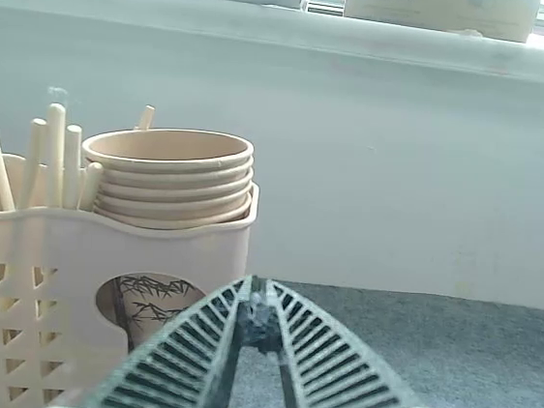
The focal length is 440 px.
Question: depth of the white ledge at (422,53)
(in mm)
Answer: 392 mm

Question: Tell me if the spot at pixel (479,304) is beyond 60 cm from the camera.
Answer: nope

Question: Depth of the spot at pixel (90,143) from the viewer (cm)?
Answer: 19.0 cm

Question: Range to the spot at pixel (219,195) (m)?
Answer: 0.179 m

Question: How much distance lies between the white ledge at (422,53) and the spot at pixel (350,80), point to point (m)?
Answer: 0.068 m

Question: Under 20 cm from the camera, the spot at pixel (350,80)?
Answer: nope

